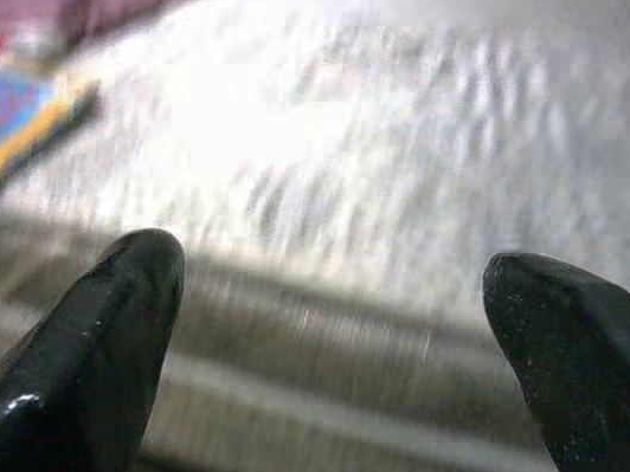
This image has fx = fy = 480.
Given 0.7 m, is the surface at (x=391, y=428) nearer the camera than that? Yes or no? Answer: yes
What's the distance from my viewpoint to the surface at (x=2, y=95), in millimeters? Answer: 353 mm
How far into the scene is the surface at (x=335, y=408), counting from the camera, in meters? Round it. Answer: 0.29 m
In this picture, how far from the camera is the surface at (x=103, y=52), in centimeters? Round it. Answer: 46 cm
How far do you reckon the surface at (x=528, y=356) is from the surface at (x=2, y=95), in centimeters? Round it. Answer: 40 cm
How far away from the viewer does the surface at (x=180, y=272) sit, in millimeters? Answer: 102 mm
